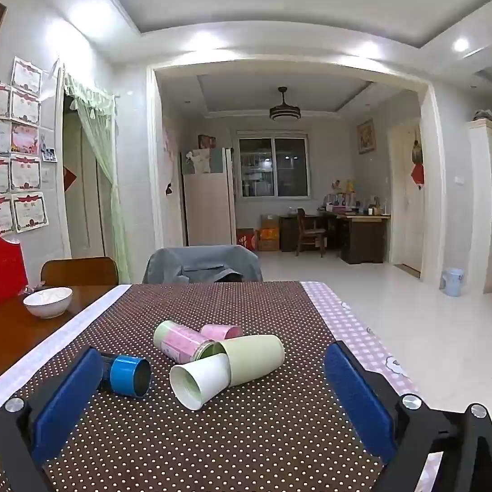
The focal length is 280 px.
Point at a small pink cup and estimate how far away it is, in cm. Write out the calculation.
Pixel: (221, 332)
Opposite edges: (200, 331), (241, 334)
Apparent size = sqrt((241 - 200)^2 + (334 - 331)^2) = 41 px
Actual size ≈ 8.0 cm
Distance = focal length * actual size / apparent size = 280 * 8.0 / 41 = 54.6 cm
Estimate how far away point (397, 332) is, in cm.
176.2
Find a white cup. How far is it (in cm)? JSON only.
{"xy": [201, 380], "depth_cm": 36.3}
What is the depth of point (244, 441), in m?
0.31
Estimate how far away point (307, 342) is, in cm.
54.2
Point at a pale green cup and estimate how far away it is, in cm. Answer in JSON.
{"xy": [252, 352], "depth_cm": 41.6}
